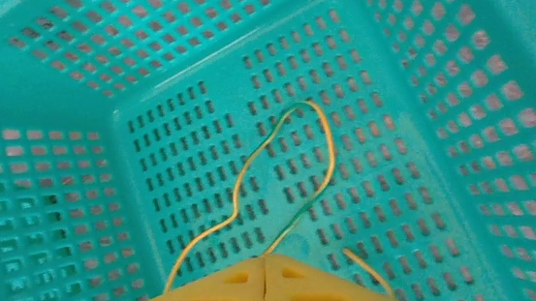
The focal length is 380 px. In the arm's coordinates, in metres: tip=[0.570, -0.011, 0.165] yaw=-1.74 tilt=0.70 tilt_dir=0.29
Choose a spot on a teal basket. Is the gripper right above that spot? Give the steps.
Teal basket: pixel (193, 15)
Where the gripper would land: (347, 229)
Offset right in the picture ≈ -0.078 m
Offset up in the picture ≈ 0.129 m
Picture right, in the arm's axes = (cos(yaw), sin(yaw)) = (cos(-1.74), sin(-1.74)) = (-0.168, -0.986)
Picture up, in the arm's axes = (-sin(yaw), cos(yaw)) = (0.986, -0.168)
Move = offset right · picture right + offset up · picture up = -0.078 · (-0.168, -0.986) + 0.129 · (0.986, -0.168) = (0.140, 0.055) m
New position = tip + move = (0.570, -0.011) + (0.140, 0.055) = (0.710, 0.044) m
Length of the move = √(0.140² + 0.055²) = 0.150 m
Lined up (within 0.02 m)? 0.150 ≥ 0.02, so no
